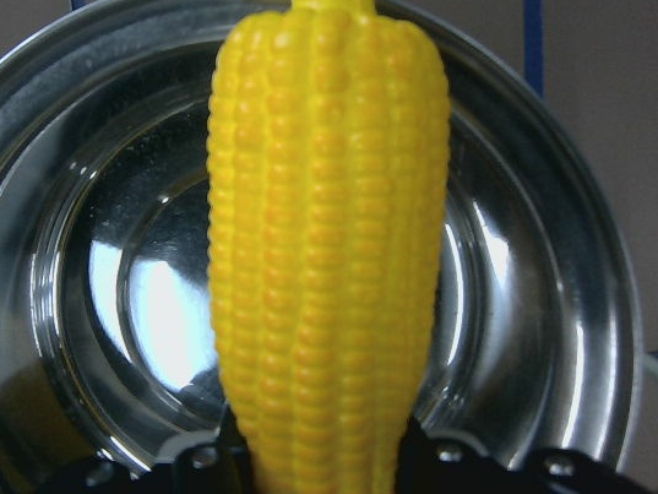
### Up or down, going by the wrist camera, to point the end effector at the corn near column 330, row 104?
Up

